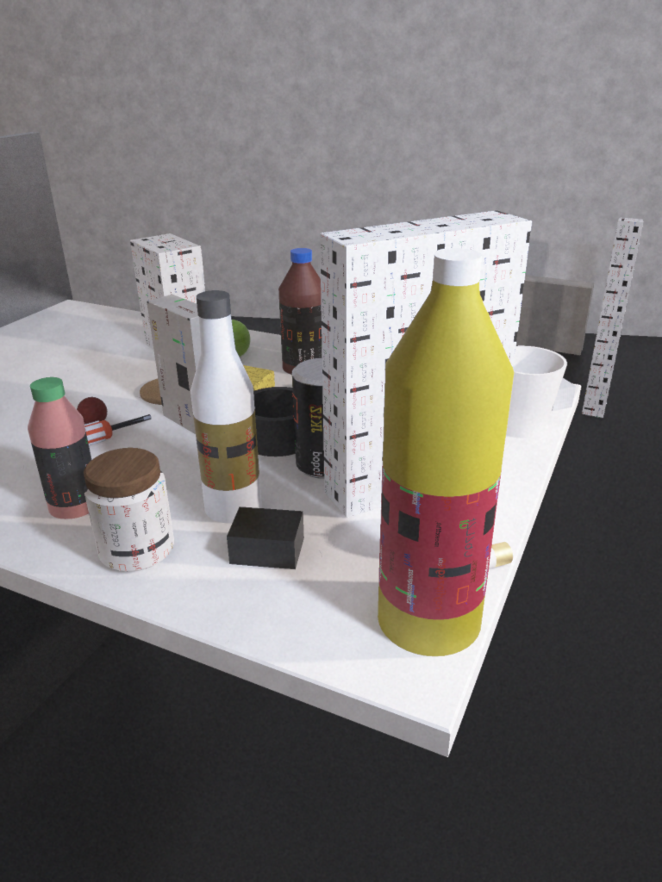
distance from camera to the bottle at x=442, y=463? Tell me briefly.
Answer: I'd estimate 47.5 cm.
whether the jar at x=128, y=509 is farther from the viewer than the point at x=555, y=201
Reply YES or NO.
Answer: NO
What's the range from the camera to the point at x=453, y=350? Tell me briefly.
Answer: Looks like 44.9 cm.
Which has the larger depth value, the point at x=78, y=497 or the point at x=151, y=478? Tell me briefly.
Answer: The point at x=78, y=497.
